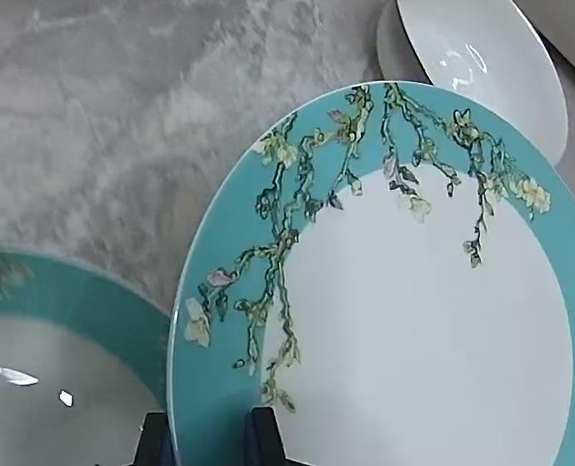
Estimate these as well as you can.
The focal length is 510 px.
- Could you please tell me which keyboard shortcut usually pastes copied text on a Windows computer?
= Ctrl+V
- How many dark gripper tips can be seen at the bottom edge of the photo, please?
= Two
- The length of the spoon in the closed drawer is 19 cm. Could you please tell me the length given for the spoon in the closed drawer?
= 19 cm
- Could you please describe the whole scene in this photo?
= Several pieces of glossy tableware sit on a mottled grey surface. A white plate with a wide teal rim and a pattern of flowering branches takes up much of the view, with part of a similar teal-rimmed piece at the lower left and white dishware at the upper right. Dark gripper tips show at the bottom edge.
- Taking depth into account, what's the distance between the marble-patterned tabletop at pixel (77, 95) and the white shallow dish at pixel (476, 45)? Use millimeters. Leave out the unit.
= 313
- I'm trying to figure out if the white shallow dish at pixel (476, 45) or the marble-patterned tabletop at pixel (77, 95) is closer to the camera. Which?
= marble-patterned tabletop
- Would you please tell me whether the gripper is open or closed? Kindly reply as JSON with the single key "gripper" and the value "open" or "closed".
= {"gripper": "open"}
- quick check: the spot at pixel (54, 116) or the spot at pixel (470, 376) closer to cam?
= spot at pixel (470, 376)
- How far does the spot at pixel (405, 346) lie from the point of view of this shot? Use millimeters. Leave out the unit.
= 159
